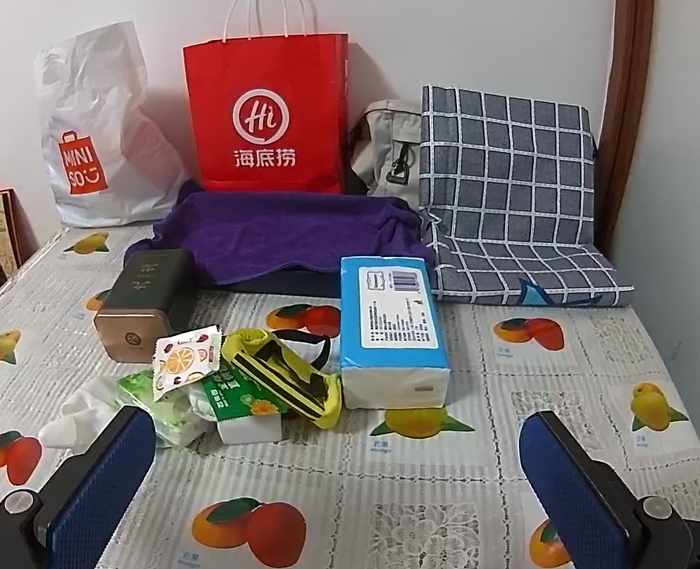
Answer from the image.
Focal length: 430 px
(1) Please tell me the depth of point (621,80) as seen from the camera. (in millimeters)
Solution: Approximately 582 mm.
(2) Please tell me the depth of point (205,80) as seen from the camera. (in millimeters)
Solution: Approximately 562 mm.
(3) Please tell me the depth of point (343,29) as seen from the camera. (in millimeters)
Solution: Approximately 612 mm.
